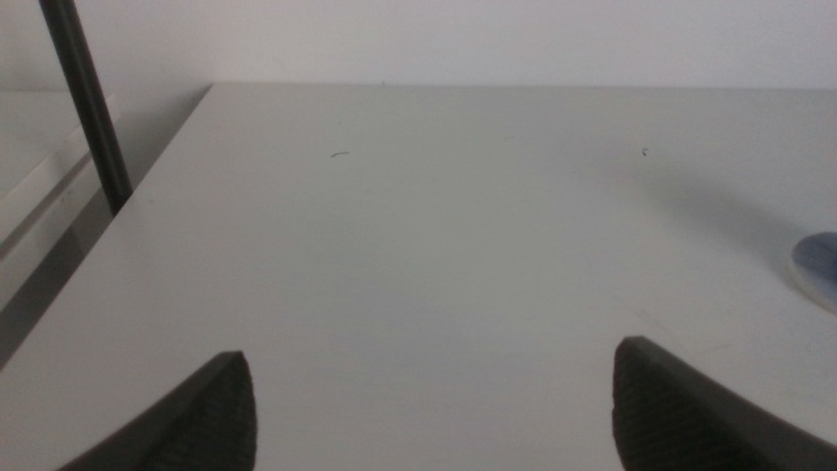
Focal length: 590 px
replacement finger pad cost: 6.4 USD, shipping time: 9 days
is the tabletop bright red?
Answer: no, it's pale grey or white
From the camera, how far is the dark pole seen at (85, 106)? Answer in centimeters.
Answer: 40.2 centimetres.
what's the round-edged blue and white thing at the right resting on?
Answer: the pale flat surface
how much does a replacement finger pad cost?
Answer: A replacement finger pad costs 6.4 USD.
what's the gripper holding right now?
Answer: nothing, the jaws are empty
